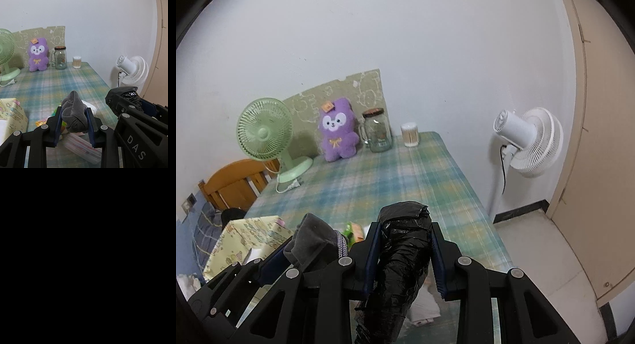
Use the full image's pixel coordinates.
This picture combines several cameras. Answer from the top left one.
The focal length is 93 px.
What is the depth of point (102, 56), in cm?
72.2
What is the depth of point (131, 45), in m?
0.71
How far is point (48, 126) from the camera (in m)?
0.07
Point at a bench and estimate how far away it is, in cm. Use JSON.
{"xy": [48, 85], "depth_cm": 43.0}
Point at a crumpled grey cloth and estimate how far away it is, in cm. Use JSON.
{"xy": [74, 114], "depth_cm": 9.7}
